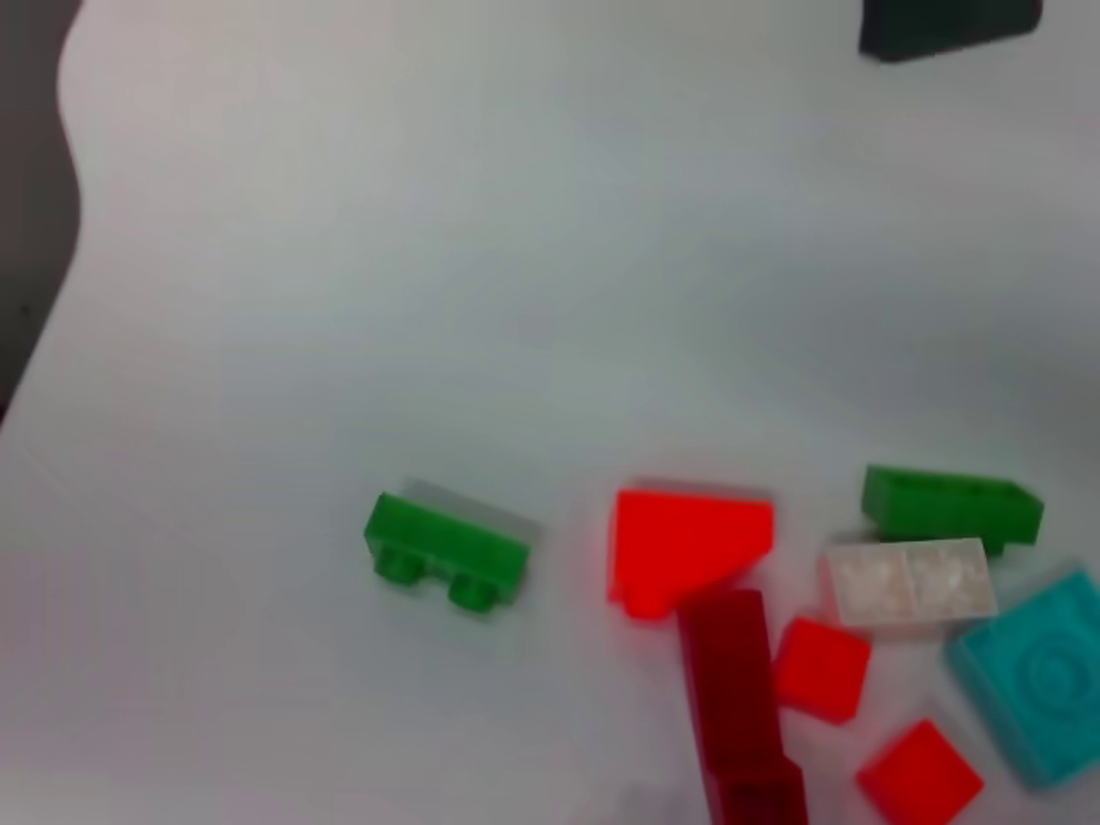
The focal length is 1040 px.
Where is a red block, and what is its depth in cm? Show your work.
Location: (822, 660)
Endpoints: (778, 656), (861, 684)
Apparent size = sqrt((861 - 778)^2 + (684 - 656)^2) = 88 px
Actual size: about 1.7 cm
Distance from the camera = focal length * actual size / apparent size = 1040 * 1.7 / 88 = 20.1 cm
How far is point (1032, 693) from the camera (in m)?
0.21
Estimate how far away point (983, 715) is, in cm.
21.1
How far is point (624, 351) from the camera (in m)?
0.23
